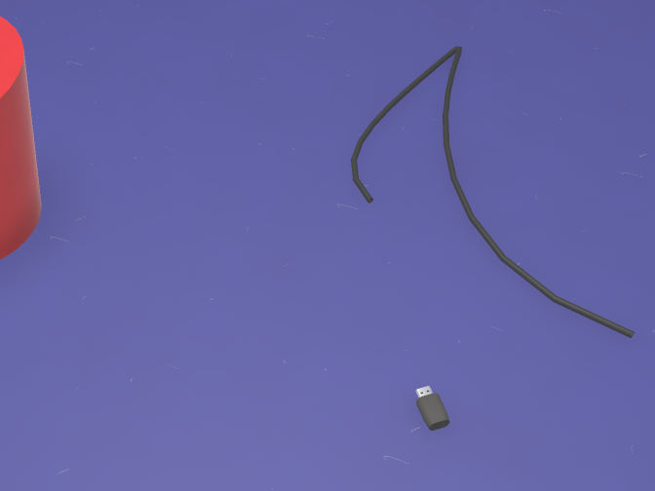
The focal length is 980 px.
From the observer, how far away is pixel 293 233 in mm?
628

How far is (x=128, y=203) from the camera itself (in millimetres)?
652

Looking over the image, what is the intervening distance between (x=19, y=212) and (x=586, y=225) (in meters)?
0.356

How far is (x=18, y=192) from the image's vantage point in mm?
597

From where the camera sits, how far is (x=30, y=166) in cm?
60.5

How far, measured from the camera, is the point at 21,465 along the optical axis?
1.708ft

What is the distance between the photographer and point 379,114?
2.287 feet

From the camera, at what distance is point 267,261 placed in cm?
61.3

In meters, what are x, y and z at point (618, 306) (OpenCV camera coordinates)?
(0.170, 0.036, 0.579)

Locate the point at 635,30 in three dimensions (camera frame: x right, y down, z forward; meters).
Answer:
(0.234, -0.164, 0.758)

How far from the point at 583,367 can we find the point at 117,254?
0.291m

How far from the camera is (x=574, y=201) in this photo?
0.638 m

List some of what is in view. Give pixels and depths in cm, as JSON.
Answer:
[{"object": "plug", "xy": [432, 408], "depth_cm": 52.7}]
